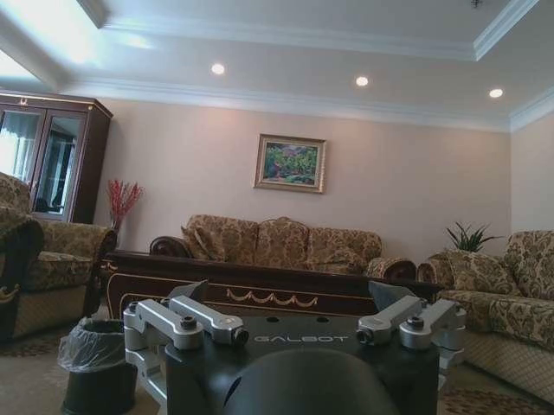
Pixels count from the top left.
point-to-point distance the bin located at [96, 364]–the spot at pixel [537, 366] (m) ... 1.87
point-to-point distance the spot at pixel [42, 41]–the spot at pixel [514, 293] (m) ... 4.75
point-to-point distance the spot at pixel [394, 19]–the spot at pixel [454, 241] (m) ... 2.44
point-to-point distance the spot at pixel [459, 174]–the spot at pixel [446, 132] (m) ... 0.53
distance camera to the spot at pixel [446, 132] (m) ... 4.05
